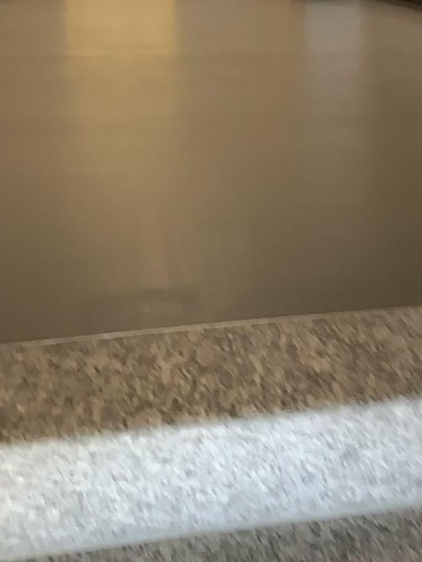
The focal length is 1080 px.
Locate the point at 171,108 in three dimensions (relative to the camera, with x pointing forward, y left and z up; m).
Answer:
(3.47, 0.13, 0.56)

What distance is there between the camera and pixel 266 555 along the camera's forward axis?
55.7 inches

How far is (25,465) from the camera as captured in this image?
1385 mm

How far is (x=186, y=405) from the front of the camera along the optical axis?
1.47m

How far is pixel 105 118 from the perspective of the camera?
336cm

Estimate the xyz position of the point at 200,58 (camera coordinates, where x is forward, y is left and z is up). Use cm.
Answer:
(443, 4, 92)

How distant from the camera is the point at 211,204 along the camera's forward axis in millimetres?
2397

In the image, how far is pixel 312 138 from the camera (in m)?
3.01

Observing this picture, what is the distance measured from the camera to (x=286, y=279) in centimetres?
190

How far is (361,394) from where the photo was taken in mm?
1481

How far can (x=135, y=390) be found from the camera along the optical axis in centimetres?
152
